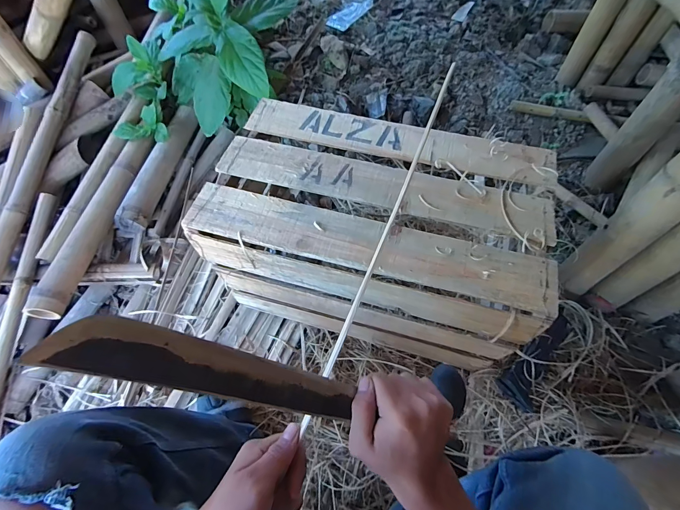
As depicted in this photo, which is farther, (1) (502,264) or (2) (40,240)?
(2) (40,240)

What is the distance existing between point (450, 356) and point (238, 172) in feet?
1.86

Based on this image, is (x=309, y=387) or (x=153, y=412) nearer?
(x=309, y=387)

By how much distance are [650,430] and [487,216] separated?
0.53 m

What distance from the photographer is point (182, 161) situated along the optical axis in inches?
39.88

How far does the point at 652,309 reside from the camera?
2.565ft

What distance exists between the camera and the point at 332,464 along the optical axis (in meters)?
0.66

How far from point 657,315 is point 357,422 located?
0.89 meters

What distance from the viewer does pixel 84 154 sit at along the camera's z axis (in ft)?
3.21

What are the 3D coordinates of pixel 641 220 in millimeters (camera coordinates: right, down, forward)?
(557, -65, 612)

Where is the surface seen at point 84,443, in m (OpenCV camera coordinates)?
(-0.265, 0.195, 0.340)

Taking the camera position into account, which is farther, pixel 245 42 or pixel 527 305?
pixel 245 42

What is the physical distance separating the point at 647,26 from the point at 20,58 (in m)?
1.96

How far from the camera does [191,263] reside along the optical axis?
0.89 m

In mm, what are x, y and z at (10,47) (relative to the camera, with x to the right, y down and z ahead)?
(-943, -593, 939)

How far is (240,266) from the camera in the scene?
60.7cm

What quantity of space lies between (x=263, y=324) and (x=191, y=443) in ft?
1.18

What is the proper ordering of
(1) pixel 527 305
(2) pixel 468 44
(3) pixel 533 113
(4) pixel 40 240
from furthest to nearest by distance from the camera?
(2) pixel 468 44, (3) pixel 533 113, (4) pixel 40 240, (1) pixel 527 305

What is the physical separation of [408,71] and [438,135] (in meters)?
0.87

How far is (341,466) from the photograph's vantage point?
65.4 centimetres

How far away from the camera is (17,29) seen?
101.8cm

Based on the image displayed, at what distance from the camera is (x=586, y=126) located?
3.796ft

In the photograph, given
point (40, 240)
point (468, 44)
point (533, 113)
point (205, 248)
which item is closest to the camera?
point (205, 248)
